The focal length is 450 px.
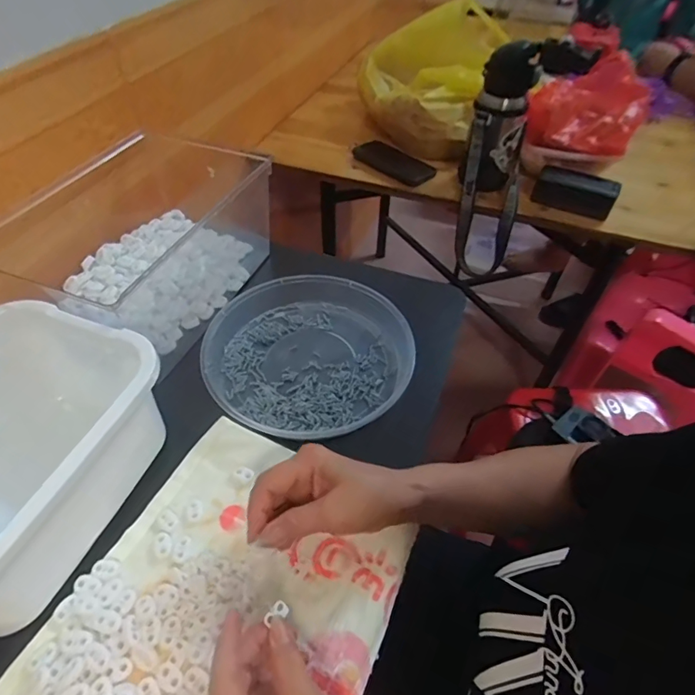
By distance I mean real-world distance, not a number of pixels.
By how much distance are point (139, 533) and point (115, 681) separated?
10.9cm

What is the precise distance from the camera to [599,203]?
30.63 inches

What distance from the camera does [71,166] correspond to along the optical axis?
1.948ft

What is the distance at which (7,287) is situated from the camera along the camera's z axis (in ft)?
1.676

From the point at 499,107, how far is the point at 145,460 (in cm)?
74.6

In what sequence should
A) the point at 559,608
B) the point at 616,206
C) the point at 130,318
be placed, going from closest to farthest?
the point at 559,608 < the point at 130,318 < the point at 616,206

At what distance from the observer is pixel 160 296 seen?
578mm

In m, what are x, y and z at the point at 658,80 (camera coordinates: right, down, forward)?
(0.715, -0.615, 1.045)

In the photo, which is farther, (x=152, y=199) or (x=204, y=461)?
(x=152, y=199)

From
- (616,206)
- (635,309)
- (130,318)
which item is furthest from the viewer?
(635,309)

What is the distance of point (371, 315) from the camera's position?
0.587 m

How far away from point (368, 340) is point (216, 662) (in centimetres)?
36.5

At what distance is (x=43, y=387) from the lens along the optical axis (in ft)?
1.561

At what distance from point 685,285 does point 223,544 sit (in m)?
1.507

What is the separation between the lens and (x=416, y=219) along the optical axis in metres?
2.160

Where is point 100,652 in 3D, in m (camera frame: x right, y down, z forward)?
(-0.186, 0.229, 0.341)

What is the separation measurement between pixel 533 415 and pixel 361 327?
431 mm

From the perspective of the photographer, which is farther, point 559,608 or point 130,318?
point 130,318

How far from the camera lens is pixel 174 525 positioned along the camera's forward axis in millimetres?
408

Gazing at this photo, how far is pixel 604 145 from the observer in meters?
0.774

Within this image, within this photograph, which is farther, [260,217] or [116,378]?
[260,217]

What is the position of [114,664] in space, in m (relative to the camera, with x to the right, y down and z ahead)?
(-0.174, 0.237, 0.340)

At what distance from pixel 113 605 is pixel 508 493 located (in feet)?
1.132
